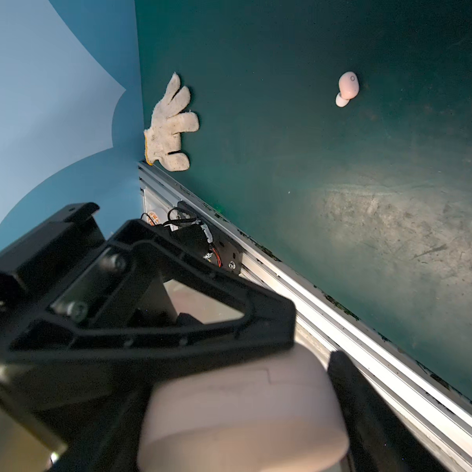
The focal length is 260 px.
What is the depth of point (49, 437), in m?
0.090
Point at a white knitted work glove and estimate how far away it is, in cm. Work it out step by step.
Position in the image: (171, 127)
Opposite edges: (162, 166), (182, 85)
Span in the image = √((182 − 162)² + (166 − 85)²) = 83 px
Real span ≈ 15.8 cm
Depth = focal length × real span ÷ span in the image = 260 × 15.8 ÷ 83 = 49.5 cm
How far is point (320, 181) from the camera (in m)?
0.298
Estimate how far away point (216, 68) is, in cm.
38.4
